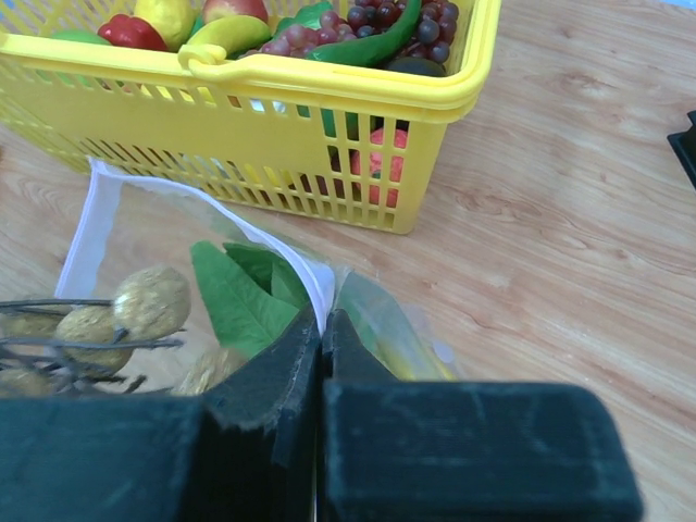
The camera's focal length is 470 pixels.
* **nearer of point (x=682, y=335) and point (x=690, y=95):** Point (x=682, y=335).
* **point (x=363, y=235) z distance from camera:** 18.3 inches.
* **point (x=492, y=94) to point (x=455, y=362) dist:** 11.9 inches.
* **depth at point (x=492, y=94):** 20.3 inches.
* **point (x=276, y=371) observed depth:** 3.6 inches.
